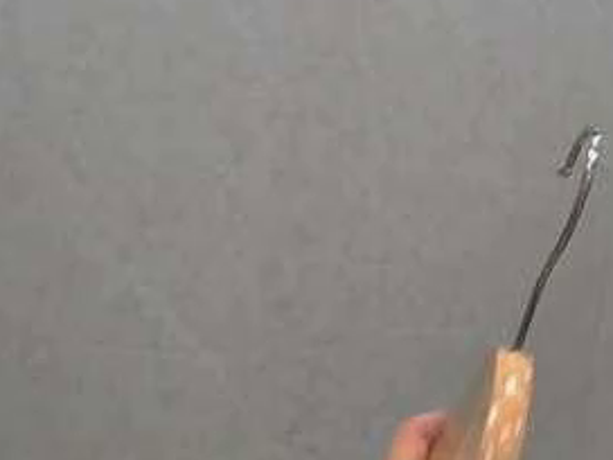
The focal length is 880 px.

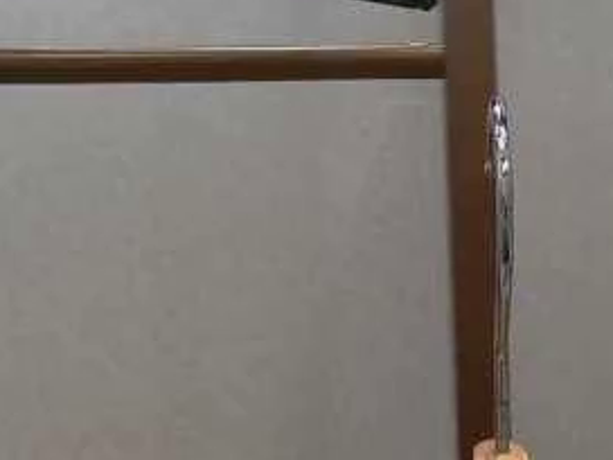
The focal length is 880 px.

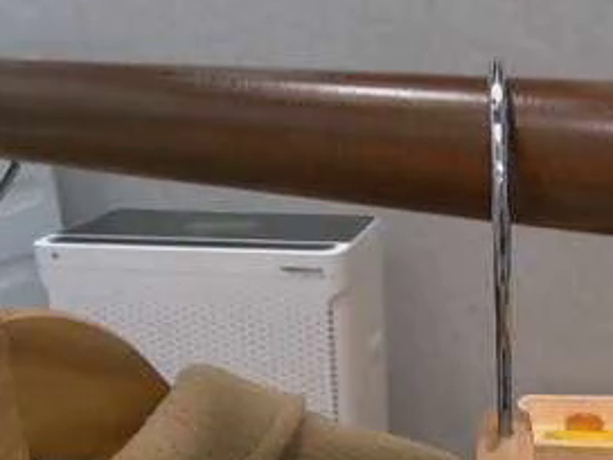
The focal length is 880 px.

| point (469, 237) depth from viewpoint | 1530mm |
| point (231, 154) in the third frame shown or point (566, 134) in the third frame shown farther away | Point (231, 154) in the third frame shown |
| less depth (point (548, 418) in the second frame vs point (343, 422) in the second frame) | Point (548, 418) in the second frame |
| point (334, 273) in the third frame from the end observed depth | 1138mm |
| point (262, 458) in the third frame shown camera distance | 293mm |
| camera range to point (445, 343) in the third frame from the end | 1136mm |
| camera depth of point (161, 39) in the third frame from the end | 1156mm |
